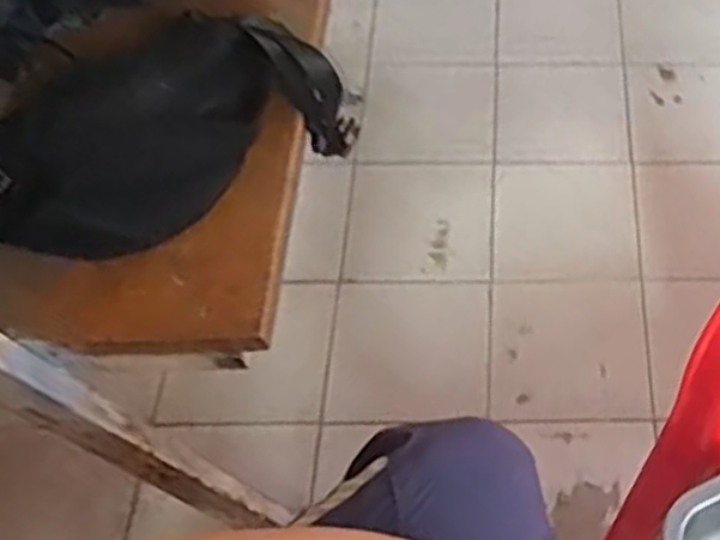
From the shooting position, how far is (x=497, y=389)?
1.08 metres

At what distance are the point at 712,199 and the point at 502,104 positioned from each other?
0.34 m

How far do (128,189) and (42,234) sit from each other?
0.238 ft

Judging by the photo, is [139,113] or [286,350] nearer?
[139,113]

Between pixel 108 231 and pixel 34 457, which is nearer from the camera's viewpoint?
pixel 108 231

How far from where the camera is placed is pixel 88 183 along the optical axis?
681mm

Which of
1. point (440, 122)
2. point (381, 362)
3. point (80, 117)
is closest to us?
point (80, 117)

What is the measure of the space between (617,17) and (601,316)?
1.803ft

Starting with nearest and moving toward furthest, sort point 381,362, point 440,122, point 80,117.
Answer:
1. point 80,117
2. point 381,362
3. point 440,122

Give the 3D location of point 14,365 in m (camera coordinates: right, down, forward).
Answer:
(-0.248, 0.071, 0.749)

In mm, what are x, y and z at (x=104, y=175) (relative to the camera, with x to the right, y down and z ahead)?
(-172, -67, 689)

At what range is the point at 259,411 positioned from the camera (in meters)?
1.12

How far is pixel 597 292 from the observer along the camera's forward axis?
1.12m

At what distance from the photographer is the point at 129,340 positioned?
736 mm

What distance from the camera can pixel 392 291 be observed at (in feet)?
3.87

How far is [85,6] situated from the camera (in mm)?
886

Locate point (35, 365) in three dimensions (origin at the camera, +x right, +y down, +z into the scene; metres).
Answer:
(-0.238, 0.072, 0.759)

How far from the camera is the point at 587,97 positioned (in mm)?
1303

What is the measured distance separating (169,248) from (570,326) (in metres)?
0.54

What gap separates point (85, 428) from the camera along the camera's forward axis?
805 millimetres

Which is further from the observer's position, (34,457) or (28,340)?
(34,457)

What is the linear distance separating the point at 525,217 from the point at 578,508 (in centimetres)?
40.1

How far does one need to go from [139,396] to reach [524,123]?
623 millimetres
